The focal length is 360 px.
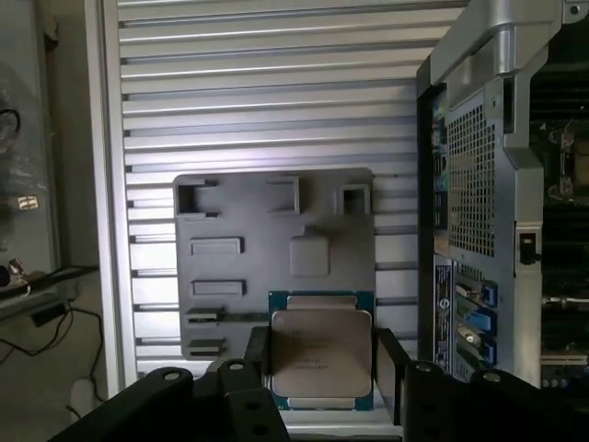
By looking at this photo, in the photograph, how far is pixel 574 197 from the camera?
14.25 inches

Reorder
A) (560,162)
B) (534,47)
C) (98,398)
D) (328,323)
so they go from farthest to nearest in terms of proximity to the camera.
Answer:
(98,398)
(560,162)
(534,47)
(328,323)

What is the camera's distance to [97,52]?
0.393 meters

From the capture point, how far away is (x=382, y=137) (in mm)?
384

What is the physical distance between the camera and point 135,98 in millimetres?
399

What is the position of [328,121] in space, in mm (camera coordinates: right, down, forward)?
(36, -111, 386)

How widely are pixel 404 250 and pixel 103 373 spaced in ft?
4.247

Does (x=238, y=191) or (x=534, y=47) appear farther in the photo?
(x=238, y=191)

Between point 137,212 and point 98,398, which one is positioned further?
point 98,398

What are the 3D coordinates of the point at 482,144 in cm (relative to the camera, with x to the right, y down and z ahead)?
(13.7, -5.9, 26.0)

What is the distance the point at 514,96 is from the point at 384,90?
0.168 m

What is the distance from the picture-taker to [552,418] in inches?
3.07

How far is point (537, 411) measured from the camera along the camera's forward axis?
3.17 inches

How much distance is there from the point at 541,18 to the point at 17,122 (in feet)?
4.434

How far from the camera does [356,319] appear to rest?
139 mm

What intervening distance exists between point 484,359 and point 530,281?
0.242 ft

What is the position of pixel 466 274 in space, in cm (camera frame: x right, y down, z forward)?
(15.4, 4.5, 32.3)

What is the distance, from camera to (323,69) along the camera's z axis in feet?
1.258

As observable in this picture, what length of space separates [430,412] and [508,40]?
234 millimetres

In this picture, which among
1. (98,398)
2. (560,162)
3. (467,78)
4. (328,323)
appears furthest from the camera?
(98,398)

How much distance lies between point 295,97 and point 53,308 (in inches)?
51.43

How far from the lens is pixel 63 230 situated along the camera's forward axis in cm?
123.4
